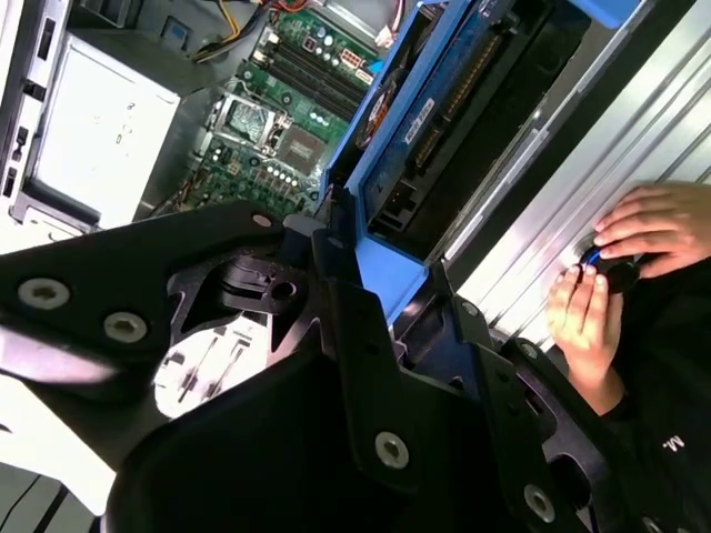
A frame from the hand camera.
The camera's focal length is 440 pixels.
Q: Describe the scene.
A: A black gripper is in front of an open computer case with a circuit board, wires and blue parts inside. On the right, a person in dark clothing holds a small black object in both hands over a ridged metal surface.
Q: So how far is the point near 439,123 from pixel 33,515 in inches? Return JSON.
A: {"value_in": 56.2}
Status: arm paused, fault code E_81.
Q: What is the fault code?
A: The fault code is E_81.
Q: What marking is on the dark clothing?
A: A white letter M.
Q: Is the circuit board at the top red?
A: No, it's green.
